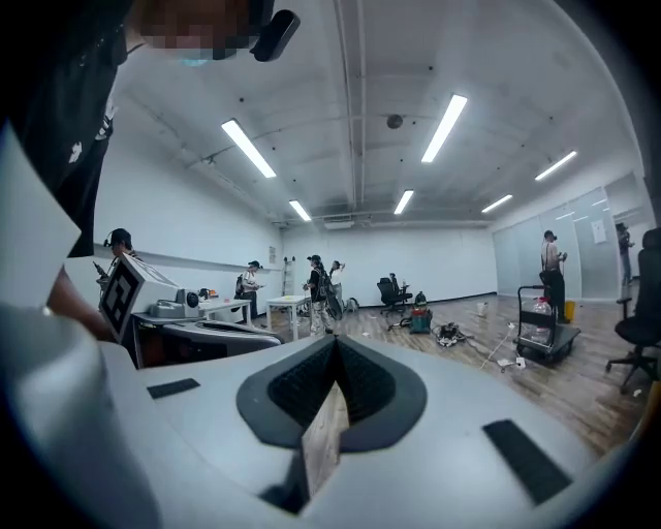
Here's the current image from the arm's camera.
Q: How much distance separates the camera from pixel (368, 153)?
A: I'd say 111 in.
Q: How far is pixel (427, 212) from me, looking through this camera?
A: I'd say 183 in.
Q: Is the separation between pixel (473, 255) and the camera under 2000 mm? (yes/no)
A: No.
